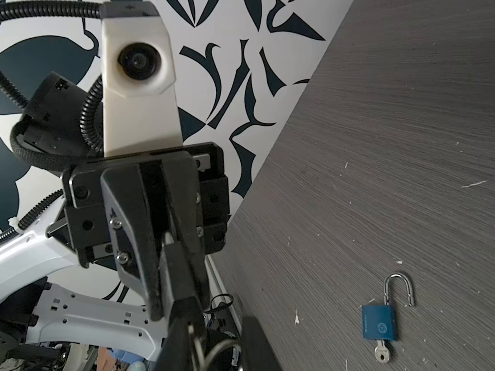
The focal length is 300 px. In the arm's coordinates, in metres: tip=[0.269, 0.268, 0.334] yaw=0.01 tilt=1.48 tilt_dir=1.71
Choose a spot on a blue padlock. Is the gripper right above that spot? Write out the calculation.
Blue padlock: pixel (378, 314)
Going straight down, the gripper lands: below the picture
Gap right in the picture ≈ -0.091 m
Gap up in the picture ≈ 0.141 m
Picture right, in the arm's axes = (cos(yaw), sin(yaw)) = (cos(0.01), sin(0.01)) = (1.000, 0.010)
Picture up, in the arm's axes = (-sin(yaw), cos(yaw)) = (-0.010, 1.000)
Move = gap right * picture right + gap up * picture up = -0.091 * (1.000, 0.010) + 0.141 * (-0.010, 1.000) = (-0.092, 0.140) m
Target = tip + move = (0.269, 0.268) + (-0.092, 0.140) = (0.177, 0.408) m
Distance to move = sqrt((-0.092)^2 + 0.140^2) = 0.168 m
Lined up (within 0.02 m)? 0.168 >= 0.02, so no
